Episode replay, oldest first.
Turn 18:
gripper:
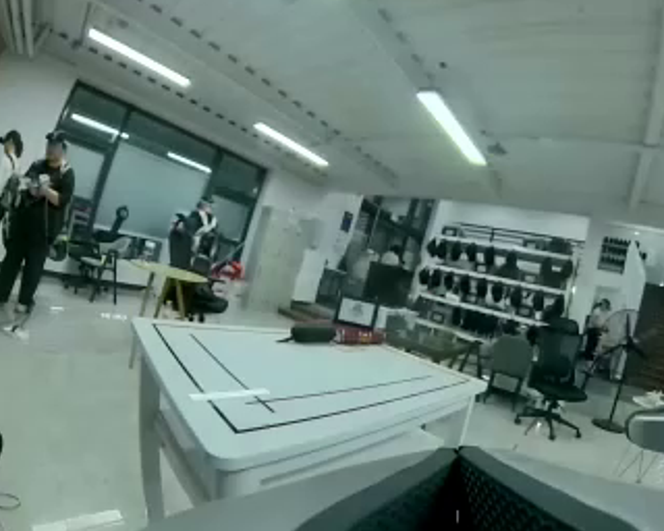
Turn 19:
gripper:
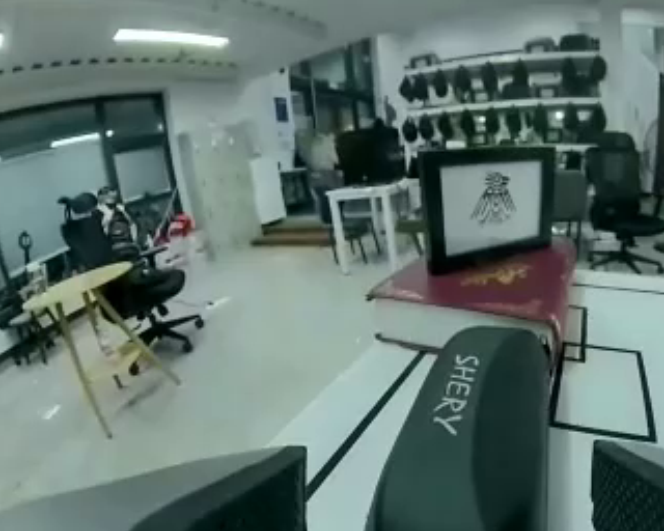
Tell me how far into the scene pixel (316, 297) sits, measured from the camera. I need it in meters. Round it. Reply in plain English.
It's roughly 2.7m from the lens.

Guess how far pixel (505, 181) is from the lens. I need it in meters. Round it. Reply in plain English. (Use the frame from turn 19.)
0.3m or so.

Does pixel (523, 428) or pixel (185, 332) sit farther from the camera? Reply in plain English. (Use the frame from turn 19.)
Pixel (185, 332).

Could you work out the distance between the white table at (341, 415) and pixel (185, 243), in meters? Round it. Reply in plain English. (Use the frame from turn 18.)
I get 3.0m.

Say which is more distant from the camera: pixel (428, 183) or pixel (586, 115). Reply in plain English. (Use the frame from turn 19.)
Pixel (586, 115) is the more distant one.

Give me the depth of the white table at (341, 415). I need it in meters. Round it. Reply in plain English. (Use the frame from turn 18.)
The camera is 0.5m from the white table at (341, 415).

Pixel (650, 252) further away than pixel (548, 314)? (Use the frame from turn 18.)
Yes.

